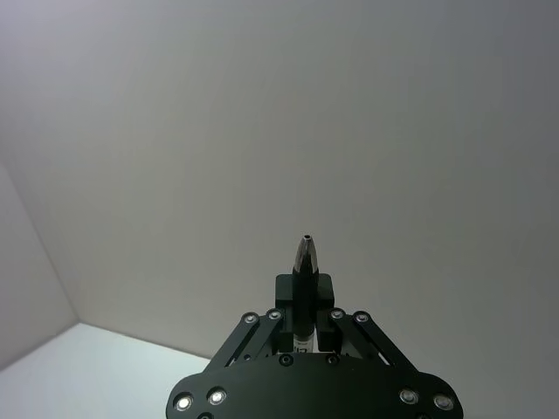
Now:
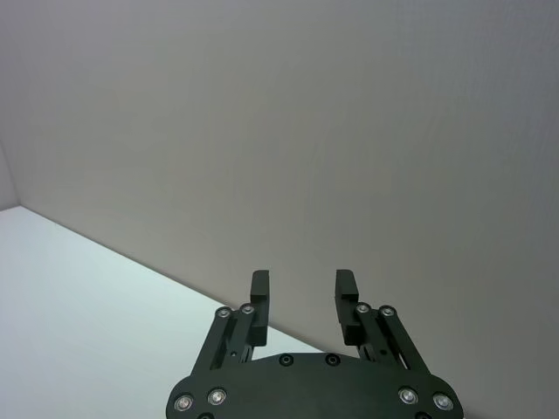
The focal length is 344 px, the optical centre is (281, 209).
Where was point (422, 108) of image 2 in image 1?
[358, 169]
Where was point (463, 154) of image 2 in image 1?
[404, 197]
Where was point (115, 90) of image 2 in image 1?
[130, 210]
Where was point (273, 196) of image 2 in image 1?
[272, 267]
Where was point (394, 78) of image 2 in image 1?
[329, 152]
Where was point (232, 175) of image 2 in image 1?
[235, 257]
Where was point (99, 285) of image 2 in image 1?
[152, 382]
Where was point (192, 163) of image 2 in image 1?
[202, 255]
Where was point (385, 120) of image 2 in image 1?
[334, 184]
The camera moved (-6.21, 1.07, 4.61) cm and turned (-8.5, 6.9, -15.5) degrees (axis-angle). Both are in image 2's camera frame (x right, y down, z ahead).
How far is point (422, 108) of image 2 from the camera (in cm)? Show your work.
In image 1: (358, 169)
Lens distortion: small
Without the rotation = (358, 169) rotated by (8.5, -6.9, 15.5) degrees = (332, 135)
Shift in x = 332 - 422 = -90 px
Pixels from centre = 332 - 281 = 51 px
Depth = (focal length * move right - pixels from centre * move ahead) / shift = (344 * (-6.21) - 51 * 4.61) / (-90) = (-2136.24 - 235.11) / (-90) = -2371.35 / (-90) = 26.3 cm
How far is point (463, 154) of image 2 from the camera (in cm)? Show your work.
In image 1: (404, 197)
Lens distortion: small
Without the rotation = (404, 197) rotated by (8.5, -6.9, 15.5) degrees = (366, 174)
Shift in x = 366 - 463 = -97 px
Pixels from centre = 366 - 281 = 85 px
Depth = (focal length * move right - pixels from centre * move ahead) / shift = (344 * (-6.21) - 85 * 4.61) / (-97) = (-2136.24 - 391.85) / (-97) = -2528.09 / (-97) = 26.1 cm
